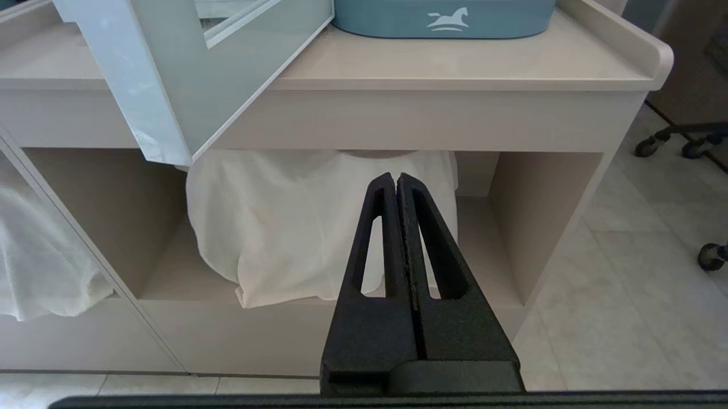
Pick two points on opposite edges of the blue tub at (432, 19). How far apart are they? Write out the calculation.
Physical size ≈ 30.3 cm
Edges: (335, 19), (550, 19)
Apparent size = 550 − 335 = 215 px
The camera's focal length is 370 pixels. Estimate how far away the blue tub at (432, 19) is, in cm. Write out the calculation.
Depth = focal length × physical size / apparent size = 370 × 30.3 / 215 = 52.1 cm
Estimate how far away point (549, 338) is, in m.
1.142
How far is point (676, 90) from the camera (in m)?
1.751
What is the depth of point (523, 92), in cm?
43.0
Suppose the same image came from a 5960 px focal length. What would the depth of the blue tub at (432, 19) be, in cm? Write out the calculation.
Depth = focal length × physical size / apparent size = 5960 × 30.3 / 215 = 839.9 cm
